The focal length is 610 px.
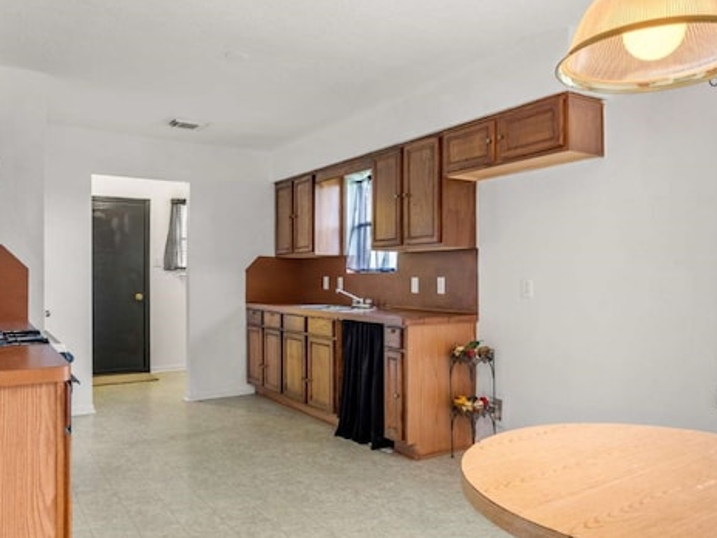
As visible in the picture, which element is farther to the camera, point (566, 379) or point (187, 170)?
point (187, 170)

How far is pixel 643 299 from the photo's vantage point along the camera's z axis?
3097mm

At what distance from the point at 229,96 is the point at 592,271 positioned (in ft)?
9.34

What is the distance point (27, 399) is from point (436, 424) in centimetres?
275

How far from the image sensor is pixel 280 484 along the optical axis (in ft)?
11.4

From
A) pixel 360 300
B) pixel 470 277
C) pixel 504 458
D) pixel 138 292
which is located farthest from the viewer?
pixel 138 292

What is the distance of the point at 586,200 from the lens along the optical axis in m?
3.42

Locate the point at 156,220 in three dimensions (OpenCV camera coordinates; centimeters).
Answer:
(-243, -59, 740)

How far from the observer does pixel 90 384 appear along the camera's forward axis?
536 centimetres

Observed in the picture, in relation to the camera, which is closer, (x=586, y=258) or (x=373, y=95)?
(x=586, y=258)

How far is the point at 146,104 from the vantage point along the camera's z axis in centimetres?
472

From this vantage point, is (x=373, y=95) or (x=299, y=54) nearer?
(x=299, y=54)

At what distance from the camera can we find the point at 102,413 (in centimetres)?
532

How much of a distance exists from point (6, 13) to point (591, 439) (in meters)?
3.33

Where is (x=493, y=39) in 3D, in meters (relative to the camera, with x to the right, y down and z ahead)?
(0.76, -1.29, 3.42)

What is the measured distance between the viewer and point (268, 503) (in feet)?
10.5

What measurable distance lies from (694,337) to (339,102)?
302 cm

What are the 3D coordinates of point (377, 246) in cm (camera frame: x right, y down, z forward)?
(15, -18, 477)

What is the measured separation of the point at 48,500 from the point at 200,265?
14.2 ft

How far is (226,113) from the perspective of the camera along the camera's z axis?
4993mm

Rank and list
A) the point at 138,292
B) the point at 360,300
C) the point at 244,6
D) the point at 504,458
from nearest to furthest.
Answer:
the point at 504,458
the point at 244,6
the point at 360,300
the point at 138,292

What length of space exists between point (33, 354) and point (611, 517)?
187cm

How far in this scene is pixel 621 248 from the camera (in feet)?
10.5
